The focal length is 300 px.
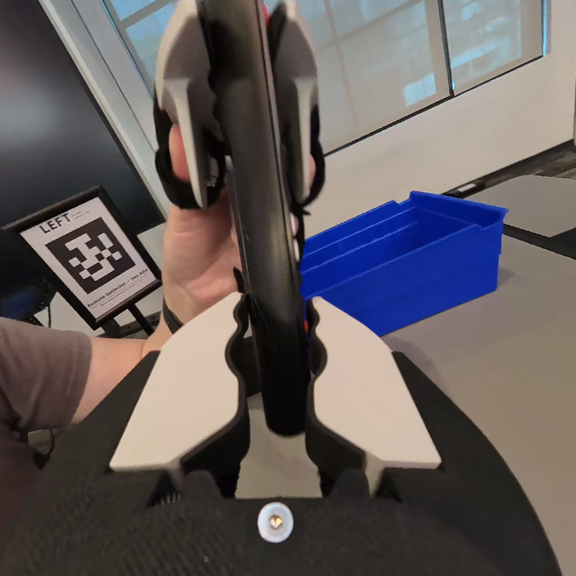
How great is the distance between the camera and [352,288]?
13.61 inches

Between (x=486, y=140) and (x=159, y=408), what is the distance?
3.43m

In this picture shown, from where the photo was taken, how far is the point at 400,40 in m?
2.52

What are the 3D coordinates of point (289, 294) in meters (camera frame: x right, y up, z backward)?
(0.000, -0.004, -0.118)

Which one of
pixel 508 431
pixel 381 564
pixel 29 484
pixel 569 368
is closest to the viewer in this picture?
pixel 381 564

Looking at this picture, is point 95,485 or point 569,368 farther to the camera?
point 569,368

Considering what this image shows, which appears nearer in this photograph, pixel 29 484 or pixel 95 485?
pixel 95 485

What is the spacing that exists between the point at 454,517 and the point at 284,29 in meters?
0.14

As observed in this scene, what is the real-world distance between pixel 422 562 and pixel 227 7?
158 millimetres

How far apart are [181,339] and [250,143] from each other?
0.08 meters

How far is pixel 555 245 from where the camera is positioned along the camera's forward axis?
1.373 ft

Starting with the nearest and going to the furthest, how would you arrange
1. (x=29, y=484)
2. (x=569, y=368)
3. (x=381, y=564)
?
(x=381, y=564)
(x=569, y=368)
(x=29, y=484)

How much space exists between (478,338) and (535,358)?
0.05 metres

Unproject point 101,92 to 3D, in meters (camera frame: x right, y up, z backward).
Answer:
(-1.262, 1.287, -2.116)

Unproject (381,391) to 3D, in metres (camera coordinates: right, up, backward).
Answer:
(0.025, -0.029, -0.078)

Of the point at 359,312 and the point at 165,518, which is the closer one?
the point at 165,518

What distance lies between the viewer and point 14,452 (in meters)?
0.28

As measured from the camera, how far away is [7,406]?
285 mm

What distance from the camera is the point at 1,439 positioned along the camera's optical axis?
0.28 m

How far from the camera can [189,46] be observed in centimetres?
10.9

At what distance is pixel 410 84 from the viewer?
2628 millimetres

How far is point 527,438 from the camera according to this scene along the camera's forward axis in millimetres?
223

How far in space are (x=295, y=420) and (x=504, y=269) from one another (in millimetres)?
418
